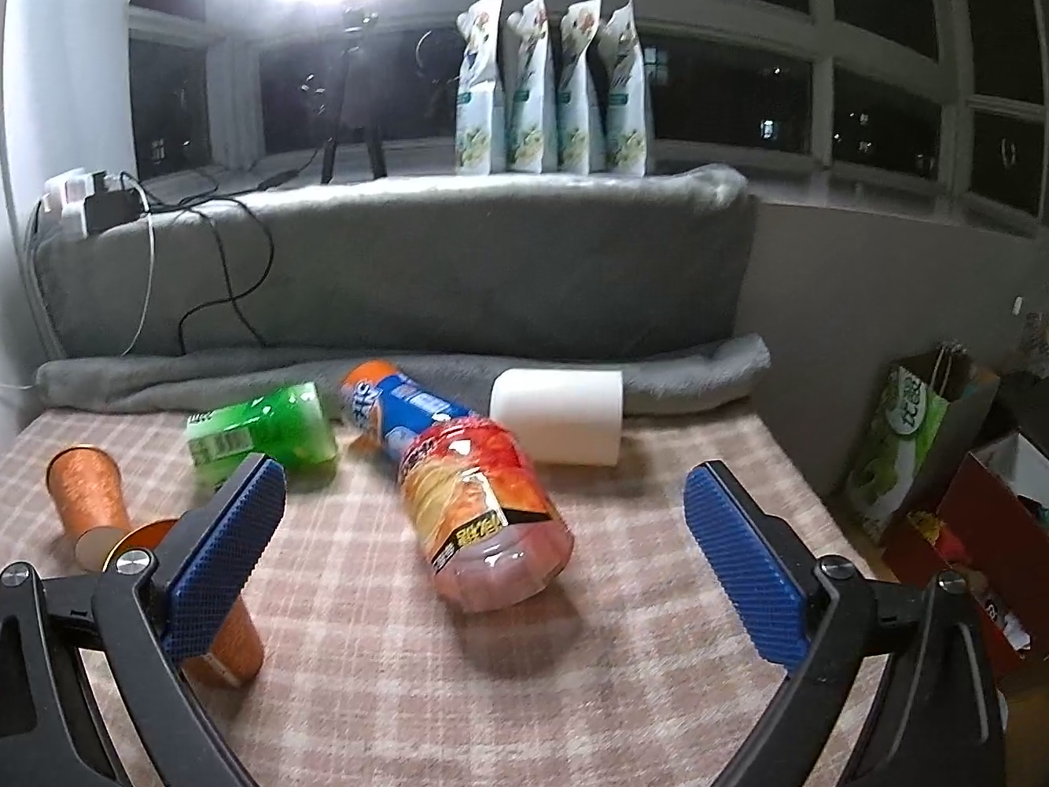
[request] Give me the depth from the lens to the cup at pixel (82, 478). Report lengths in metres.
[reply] It's 0.259 metres away.
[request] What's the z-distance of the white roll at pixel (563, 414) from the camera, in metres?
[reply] Its depth is about 0.348 metres.
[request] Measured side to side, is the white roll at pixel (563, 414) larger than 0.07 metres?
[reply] yes
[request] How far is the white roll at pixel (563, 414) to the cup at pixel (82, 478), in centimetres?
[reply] About 37.3 centimetres apart.
